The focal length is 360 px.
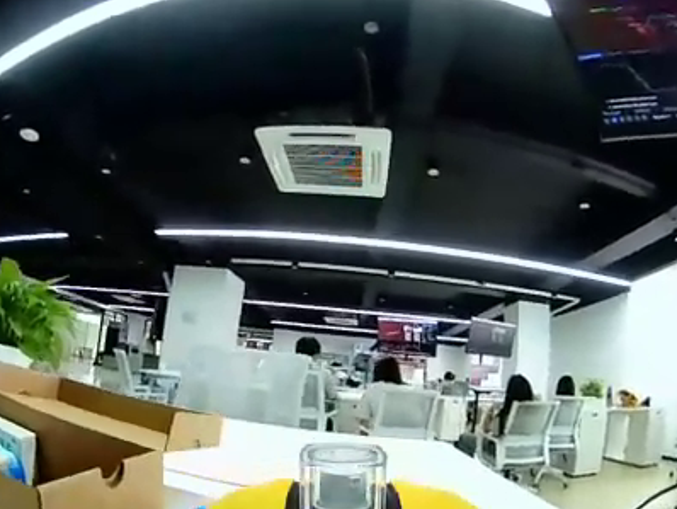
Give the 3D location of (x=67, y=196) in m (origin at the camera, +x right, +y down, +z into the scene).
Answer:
(-3.111, -0.845, 3.278)

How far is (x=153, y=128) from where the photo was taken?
2.522m

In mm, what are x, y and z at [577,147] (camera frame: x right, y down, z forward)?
(1820, -921, 2250)

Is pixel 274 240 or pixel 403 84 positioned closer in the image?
pixel 403 84

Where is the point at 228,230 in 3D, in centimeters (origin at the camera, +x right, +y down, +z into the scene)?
(-123.6, -29.8, 396.2)

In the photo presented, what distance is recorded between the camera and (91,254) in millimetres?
4507

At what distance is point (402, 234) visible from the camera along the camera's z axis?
3.836 m

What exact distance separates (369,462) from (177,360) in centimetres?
481.3

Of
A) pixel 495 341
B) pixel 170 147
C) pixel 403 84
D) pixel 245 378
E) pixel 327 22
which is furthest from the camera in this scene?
pixel 495 341

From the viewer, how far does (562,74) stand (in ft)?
5.732

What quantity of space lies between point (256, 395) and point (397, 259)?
3475 millimetres

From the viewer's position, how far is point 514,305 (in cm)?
490.0

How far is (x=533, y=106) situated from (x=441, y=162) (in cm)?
90.9

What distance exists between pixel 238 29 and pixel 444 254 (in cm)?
324.3

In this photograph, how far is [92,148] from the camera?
2.644 metres

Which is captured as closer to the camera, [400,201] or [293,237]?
[400,201]

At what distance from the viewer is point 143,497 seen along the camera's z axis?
0.660 ft

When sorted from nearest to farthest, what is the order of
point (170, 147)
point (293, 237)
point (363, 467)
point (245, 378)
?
point (363, 467) < point (245, 378) < point (170, 147) < point (293, 237)

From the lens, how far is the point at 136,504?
191mm

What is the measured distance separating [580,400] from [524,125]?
2308mm

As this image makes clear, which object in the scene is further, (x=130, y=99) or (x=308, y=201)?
(x=308, y=201)

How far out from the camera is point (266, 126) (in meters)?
2.540

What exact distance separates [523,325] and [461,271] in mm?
1373
